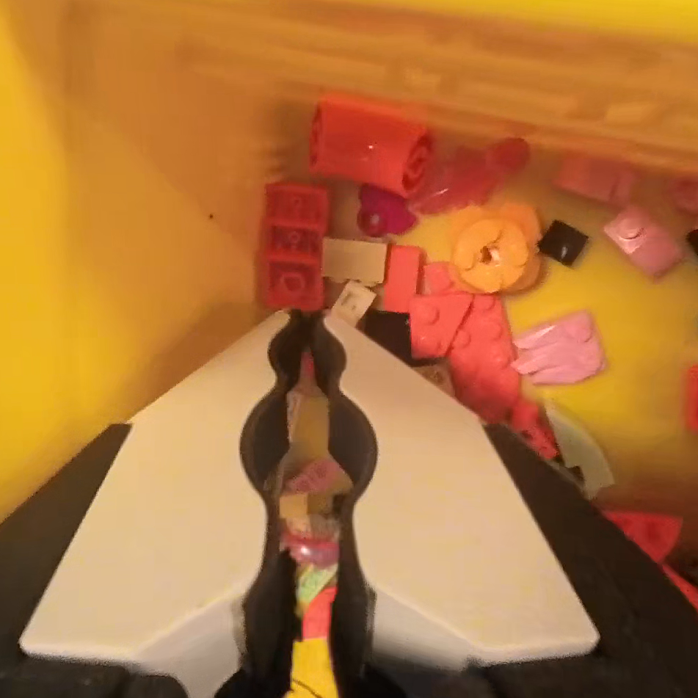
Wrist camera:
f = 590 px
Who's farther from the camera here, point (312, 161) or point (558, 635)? point (312, 161)
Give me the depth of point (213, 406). about 98 mm
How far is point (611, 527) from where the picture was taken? about 80 mm
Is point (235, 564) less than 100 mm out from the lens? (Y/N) Y
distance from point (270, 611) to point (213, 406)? about 38 mm
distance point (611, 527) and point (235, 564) about 50 mm
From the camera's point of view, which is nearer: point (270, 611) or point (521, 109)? point (270, 611)
